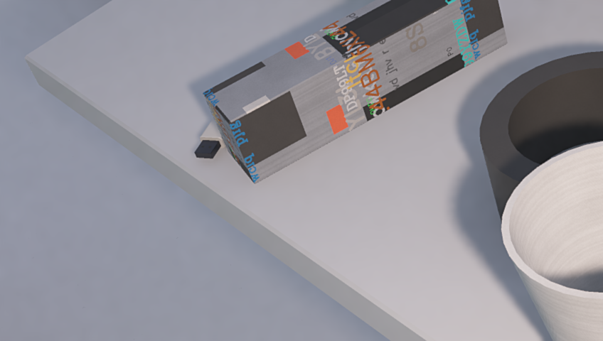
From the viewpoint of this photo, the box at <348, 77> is 0.66 m away.
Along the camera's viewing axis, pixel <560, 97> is 0.59 m out.
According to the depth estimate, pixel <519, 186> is 0.47 m from the camera.
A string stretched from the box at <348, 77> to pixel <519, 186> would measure 0.20 m.
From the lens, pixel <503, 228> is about 0.46 m away.
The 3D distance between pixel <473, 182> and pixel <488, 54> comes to 0.11 m.
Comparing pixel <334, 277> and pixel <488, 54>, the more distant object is pixel <488, 54>.
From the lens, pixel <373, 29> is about 0.66 m away.
